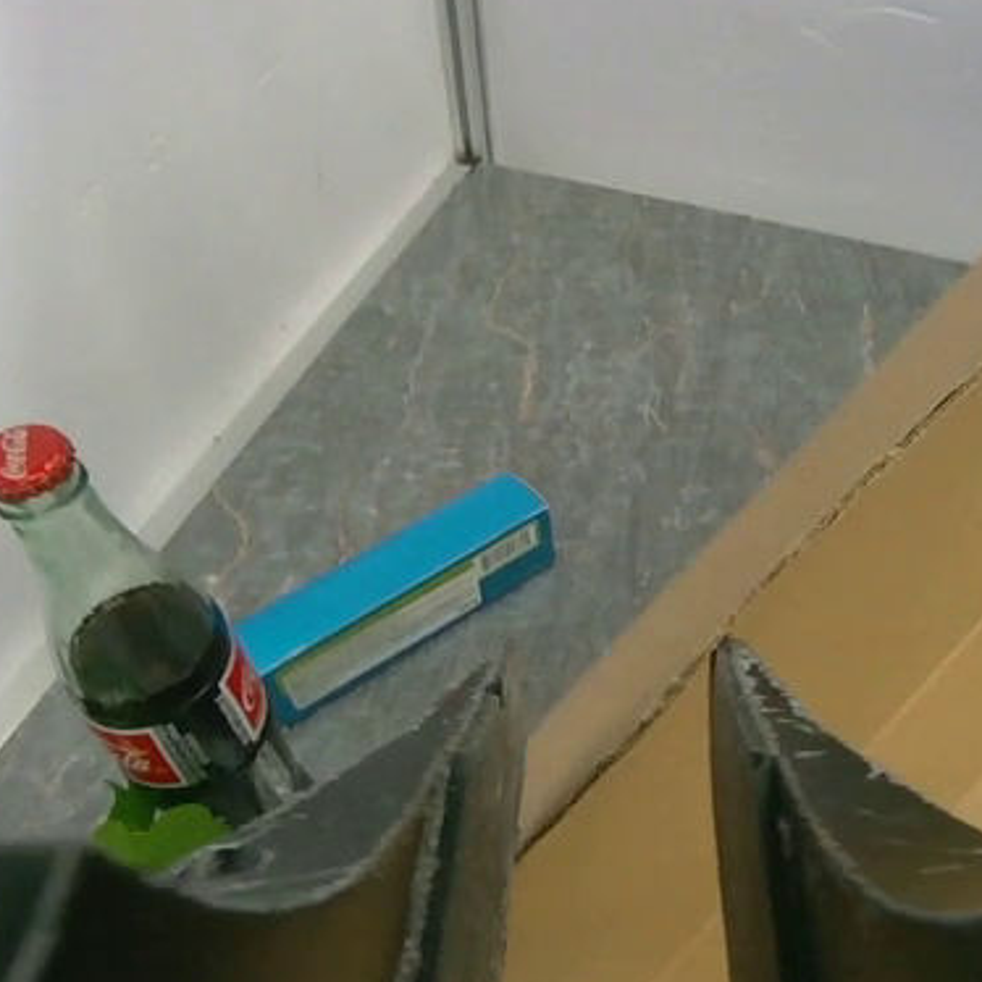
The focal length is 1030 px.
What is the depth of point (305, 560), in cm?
63.4
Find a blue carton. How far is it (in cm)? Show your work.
Location: (345, 623)
Edge pixels: (374, 547), (428, 637)
Span in the image = √((428 - 374)² + (637 - 547)²) = 105 px
Physical span ≈ 6.0 cm
Depth = focal length · physical span / span in the image = 1030 · 6.0 / 105 = 58.9 cm
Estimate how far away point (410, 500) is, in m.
0.67
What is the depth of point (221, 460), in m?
0.69
